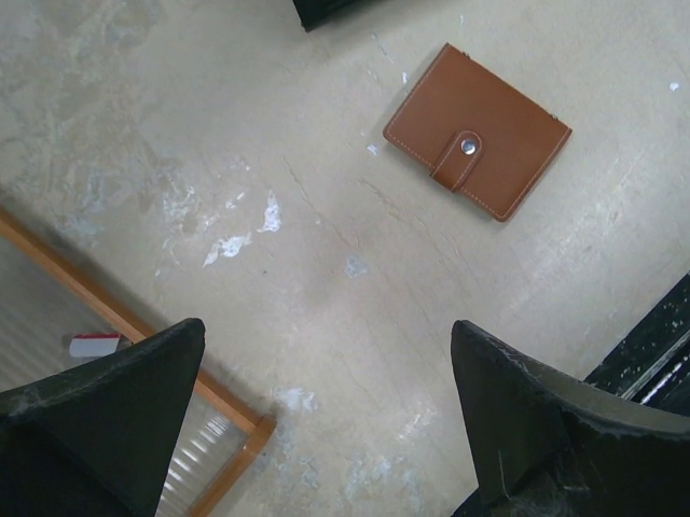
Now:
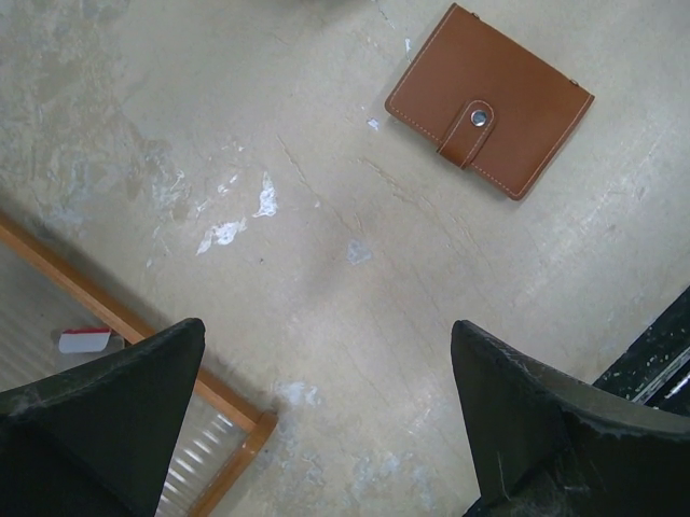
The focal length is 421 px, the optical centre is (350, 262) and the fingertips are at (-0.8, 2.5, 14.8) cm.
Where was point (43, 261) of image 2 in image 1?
[58, 268]
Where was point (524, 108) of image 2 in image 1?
[509, 138]
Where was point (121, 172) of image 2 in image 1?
[134, 187]
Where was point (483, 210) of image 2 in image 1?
[471, 230]
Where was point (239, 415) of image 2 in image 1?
[240, 417]
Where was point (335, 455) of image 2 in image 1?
[330, 458]
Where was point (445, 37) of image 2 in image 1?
[439, 73]
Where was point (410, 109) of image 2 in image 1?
[406, 137]
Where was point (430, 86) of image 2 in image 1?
[425, 117]
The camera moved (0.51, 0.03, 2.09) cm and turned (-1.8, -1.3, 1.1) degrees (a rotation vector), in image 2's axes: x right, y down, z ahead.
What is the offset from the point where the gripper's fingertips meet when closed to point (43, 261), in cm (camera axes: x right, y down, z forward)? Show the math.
Match in image 1: (58, 268)
Lens distortion: small
Without the rotation = (58, 268) rotated by (1.8, 1.3, -1.1) degrees = (72, 260)
Shift in x = 72 - 43 = 29 px
Pixels from centre = 72 - 350 = -278 px
Depth = (focal length * move right - pixels from centre * move ahead) / shift = (421 * 0.51 - (-278) * 2.09) / 29 = (214.71 - (-581.02)) / 29 = 795.73 / 29 = 27.4 cm
Right of the camera: about -20.3 cm
Down from the camera: about -0.1 cm
Offset = (right, down, depth) - fingertips = (-20.3, -0.1, 27.4) - (-0.8, 2.5, 14.8) = (-19.5, -2.6, 12.6) cm
Between the fingers? no
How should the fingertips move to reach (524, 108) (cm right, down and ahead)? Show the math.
Match in image 1: (509, 138)
Lens distortion: small, but the point shifts too little to triangulate reliably
Depth by eye: about 25.4 cm
Right of the camera = (x - centre x) * depth / focal length = (524 - 350) * 25.4 / 421 = 10.5 cm
Down from the camera = (y - centre y) * depth / focal length = (108 - 262) * 25.4 / 421 = -9.3 cm
Offset = (right, down, depth) - fingertips = (10.5, -9.3, 25.4) - (-0.8, 2.5, 14.8) = (11.3, -11.8, 10.6) cm
Between the fingers? no
